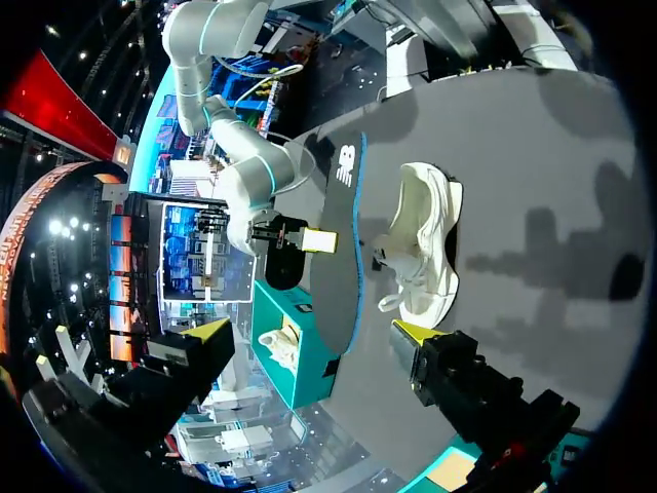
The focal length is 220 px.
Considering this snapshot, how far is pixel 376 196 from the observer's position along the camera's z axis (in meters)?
0.502

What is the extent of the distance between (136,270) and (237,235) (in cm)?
627.1

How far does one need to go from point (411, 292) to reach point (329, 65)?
2932 millimetres

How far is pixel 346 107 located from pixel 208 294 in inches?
211.37

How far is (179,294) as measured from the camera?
15.642 ft

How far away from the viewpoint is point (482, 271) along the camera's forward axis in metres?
0.287

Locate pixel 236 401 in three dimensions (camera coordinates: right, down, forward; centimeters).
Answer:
(-204.1, 375.8, 398.4)

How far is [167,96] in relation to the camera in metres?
1.430

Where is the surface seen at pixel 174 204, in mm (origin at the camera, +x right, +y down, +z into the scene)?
(-3662, -1019, 4461)

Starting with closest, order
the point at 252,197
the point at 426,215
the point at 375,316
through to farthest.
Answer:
the point at 426,215, the point at 252,197, the point at 375,316

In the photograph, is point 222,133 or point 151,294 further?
point 151,294

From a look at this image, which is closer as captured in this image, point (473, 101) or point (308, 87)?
point (473, 101)

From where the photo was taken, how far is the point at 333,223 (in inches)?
9.56

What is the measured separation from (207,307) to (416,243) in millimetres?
6160

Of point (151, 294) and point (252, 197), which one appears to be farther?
point (151, 294)

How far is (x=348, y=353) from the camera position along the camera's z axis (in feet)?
1.769

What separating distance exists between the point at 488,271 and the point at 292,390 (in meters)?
0.622

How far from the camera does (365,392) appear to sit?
18.34 inches

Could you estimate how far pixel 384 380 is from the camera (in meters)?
0.427

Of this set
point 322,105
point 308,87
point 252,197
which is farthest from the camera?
point 308,87

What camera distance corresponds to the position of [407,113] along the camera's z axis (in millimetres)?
418

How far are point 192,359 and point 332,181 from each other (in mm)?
239

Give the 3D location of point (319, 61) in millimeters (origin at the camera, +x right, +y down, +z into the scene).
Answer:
(-16, -2589, 2232)
